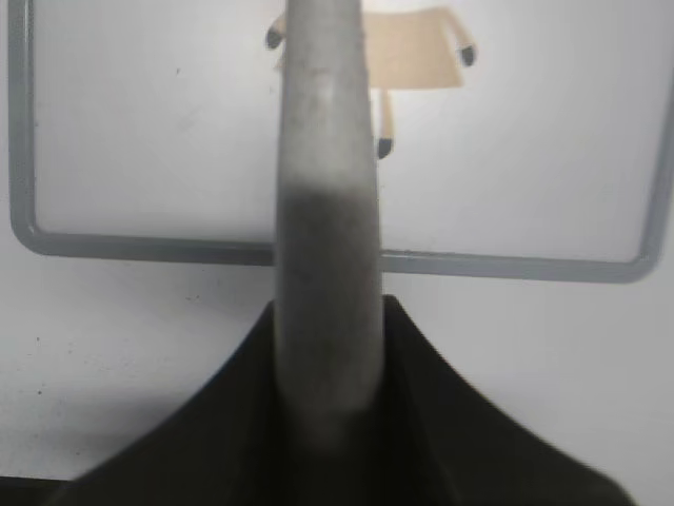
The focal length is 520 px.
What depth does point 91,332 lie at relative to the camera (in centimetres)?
19.1

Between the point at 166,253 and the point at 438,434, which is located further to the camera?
the point at 166,253

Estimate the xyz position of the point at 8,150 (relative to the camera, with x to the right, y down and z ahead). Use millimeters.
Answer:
(-113, -29, 178)

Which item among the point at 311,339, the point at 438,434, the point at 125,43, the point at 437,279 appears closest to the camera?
the point at 438,434

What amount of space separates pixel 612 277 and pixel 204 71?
6.44 inches

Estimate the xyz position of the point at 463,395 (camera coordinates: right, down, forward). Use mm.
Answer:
(19, 25, 79)

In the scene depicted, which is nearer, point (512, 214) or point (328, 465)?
point (328, 465)

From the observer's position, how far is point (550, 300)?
19.5 centimetres

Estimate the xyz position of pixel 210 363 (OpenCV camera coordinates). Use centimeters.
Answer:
(-4.8, 4.8, 19.4)

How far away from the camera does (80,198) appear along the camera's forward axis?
180 millimetres

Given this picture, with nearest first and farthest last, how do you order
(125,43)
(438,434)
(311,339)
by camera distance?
(438,434) < (311,339) < (125,43)

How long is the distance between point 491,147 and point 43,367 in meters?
0.180

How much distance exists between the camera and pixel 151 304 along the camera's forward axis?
7.47 inches

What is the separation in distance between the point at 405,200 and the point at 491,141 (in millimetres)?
35

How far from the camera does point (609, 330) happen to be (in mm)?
197

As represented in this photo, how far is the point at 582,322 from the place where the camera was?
0.645 feet

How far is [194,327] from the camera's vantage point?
7.55 inches

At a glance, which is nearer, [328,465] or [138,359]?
[328,465]

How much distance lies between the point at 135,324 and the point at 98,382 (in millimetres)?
26

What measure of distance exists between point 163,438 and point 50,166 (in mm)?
142

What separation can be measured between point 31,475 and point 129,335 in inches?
2.70

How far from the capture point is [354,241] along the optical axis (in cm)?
8.8

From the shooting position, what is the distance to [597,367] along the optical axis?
20.0 centimetres
